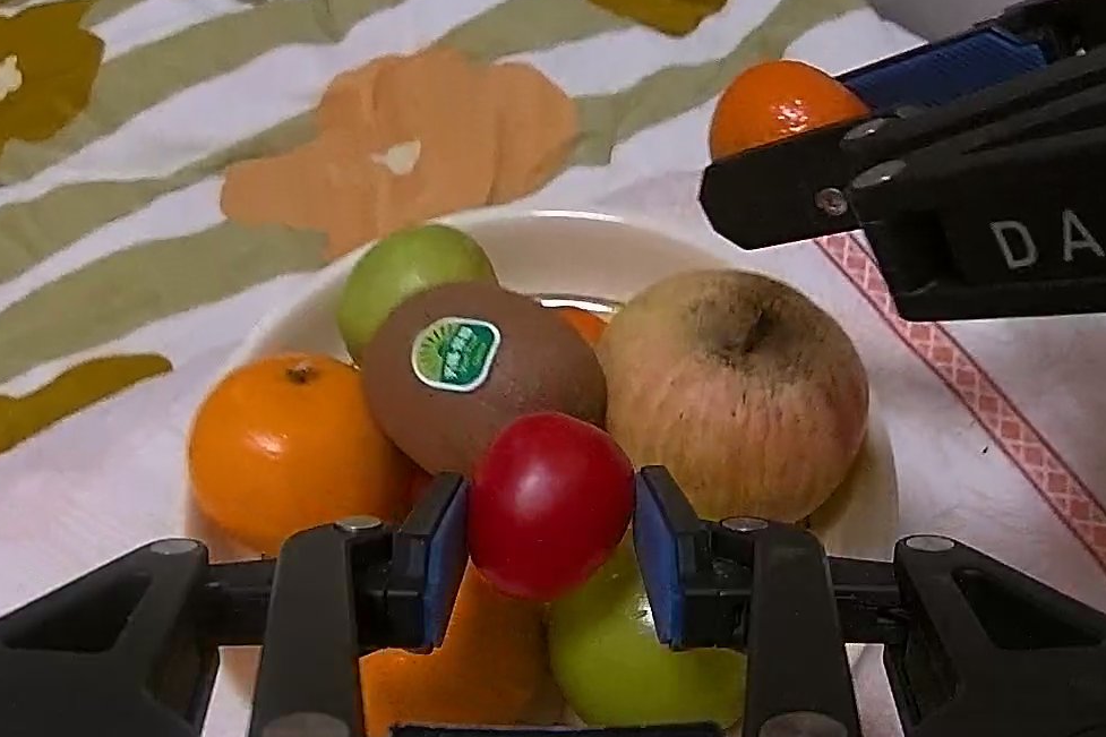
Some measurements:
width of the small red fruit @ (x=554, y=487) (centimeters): 2.8
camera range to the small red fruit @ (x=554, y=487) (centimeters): 13.9
